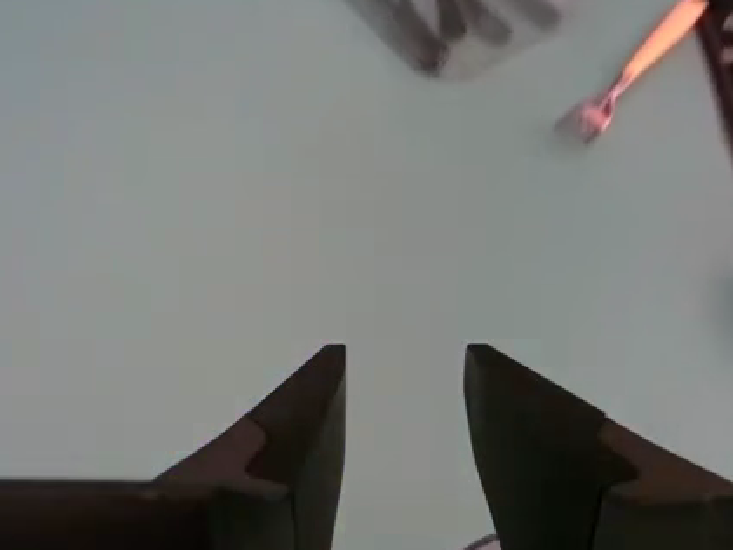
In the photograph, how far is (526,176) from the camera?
365 mm

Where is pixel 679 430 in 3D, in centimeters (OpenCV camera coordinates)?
(16.4, 8.2, 29.9)

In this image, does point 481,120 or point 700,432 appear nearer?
point 700,432

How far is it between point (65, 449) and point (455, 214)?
0.245 meters

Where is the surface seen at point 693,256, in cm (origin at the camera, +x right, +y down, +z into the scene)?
(20.2, -1.1, 35.1)

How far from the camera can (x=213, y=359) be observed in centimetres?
28.8

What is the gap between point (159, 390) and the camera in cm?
27.9

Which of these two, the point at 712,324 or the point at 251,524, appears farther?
the point at 712,324

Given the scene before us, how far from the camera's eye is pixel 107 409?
271mm

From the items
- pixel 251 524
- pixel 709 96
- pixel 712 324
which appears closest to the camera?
pixel 251 524

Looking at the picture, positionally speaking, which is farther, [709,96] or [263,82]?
[709,96]

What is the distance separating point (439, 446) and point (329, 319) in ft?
0.283

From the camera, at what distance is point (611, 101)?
0.402m

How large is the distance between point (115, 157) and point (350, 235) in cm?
15.2

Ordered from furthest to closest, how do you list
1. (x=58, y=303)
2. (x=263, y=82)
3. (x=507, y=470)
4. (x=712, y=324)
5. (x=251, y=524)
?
(x=263, y=82)
(x=712, y=324)
(x=58, y=303)
(x=507, y=470)
(x=251, y=524)

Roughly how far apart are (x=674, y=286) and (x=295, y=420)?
33.0 centimetres

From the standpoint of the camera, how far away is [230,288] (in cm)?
30.8

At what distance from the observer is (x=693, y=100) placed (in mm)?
415

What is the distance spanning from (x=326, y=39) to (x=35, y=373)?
0.946 ft

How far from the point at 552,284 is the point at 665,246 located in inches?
3.28

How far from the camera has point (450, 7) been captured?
0.427 meters

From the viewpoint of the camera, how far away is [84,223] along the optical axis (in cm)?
31.6

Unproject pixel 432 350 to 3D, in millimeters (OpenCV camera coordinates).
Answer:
(35, 41, 304)
